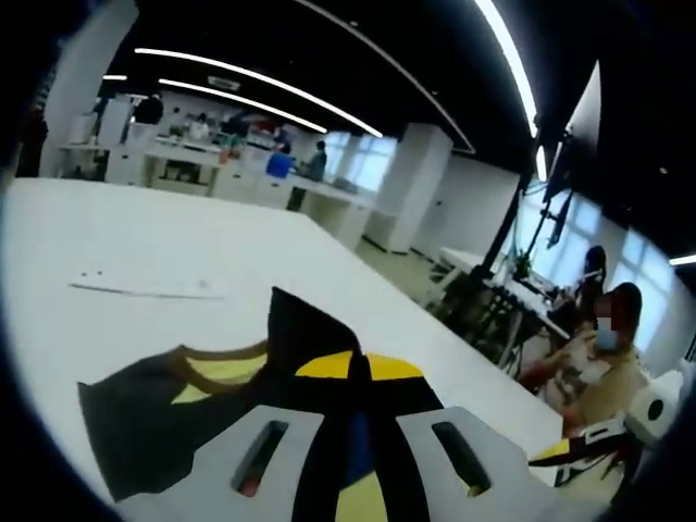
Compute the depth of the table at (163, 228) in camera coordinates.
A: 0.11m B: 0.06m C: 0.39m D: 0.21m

C

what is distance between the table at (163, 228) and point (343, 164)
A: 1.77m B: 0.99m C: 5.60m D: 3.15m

C

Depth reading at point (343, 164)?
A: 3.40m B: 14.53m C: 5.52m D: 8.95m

C

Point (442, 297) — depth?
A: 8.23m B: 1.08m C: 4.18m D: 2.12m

D

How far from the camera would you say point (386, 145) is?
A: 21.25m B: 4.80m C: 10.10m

B

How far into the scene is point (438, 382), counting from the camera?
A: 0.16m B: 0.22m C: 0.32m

C

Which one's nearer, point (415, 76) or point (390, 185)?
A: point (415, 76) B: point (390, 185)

A

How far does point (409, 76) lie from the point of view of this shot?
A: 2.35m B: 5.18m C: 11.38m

A

